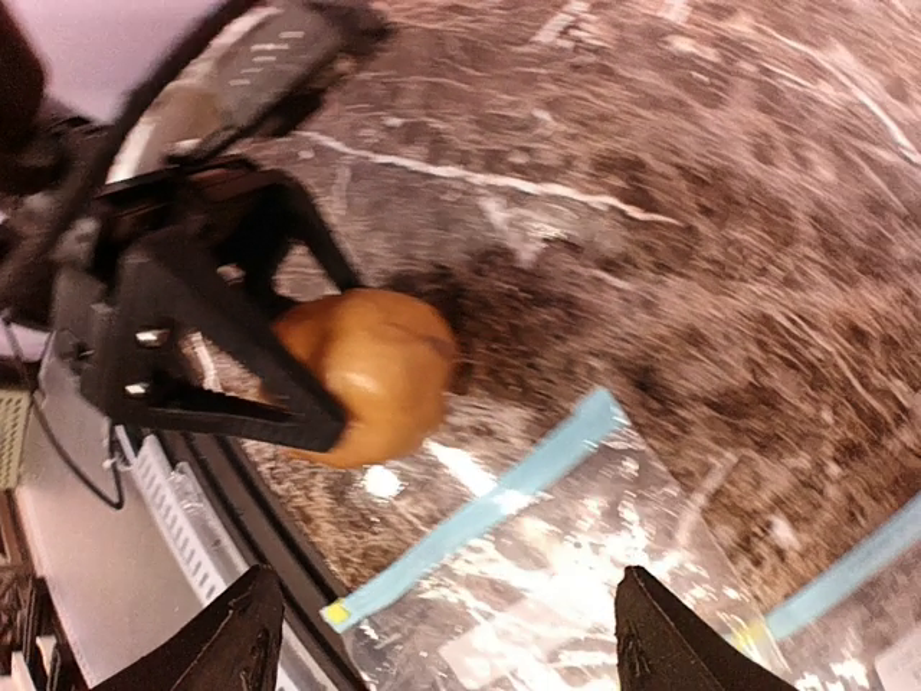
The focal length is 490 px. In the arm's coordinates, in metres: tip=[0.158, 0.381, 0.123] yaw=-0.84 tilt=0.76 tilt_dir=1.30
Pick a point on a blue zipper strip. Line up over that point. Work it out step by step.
Blue zipper strip: at (599, 416)
Going straight down, the gripper lands at: (575, 513)
Gap right in the image ~ 0.012 m
Gap up in the image ~ 0.040 m
Image right, in the arm's axes = (cos(yaw), sin(yaw)) = (cos(-0.84), sin(-0.84)) = (0.667, -0.745)
Image up, in the arm's axes = (-sin(yaw), cos(yaw)) = (0.745, 0.667)
Move = gap right * image right + gap up * image up = 0.012 * (0.667, -0.745) + 0.040 * (0.745, 0.667) = (0.038, 0.018) m
Goal = tip + move = (0.158, 0.381) + (0.038, 0.018) = (0.196, 0.399) m
Length of the move = sqrt(0.038**2 + 0.018**2) = 0.042 m
Lined up before moving (within 0.02 m)? 0.042 >= 0.02, so no
